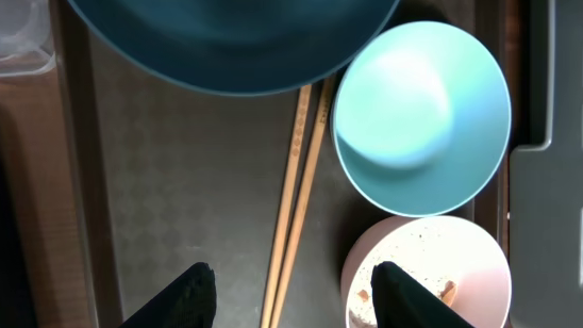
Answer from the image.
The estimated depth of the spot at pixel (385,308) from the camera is 85 mm.
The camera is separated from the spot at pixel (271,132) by 243 mm.
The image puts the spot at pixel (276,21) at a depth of 233 mm.
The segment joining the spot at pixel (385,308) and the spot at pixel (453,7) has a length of 248 mm.
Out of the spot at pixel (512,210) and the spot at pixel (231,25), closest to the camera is the spot at pixel (231,25).
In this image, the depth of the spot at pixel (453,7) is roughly 255 mm.
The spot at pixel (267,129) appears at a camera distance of 242 mm.
